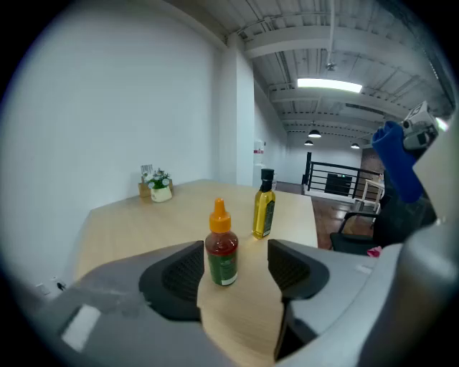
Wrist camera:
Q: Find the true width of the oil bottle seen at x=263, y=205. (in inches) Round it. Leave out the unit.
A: 2
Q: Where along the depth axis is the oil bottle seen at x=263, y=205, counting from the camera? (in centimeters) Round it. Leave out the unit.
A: 27
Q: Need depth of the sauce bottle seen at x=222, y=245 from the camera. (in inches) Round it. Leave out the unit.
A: 6
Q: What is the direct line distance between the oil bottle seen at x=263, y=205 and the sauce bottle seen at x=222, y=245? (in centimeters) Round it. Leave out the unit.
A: 16
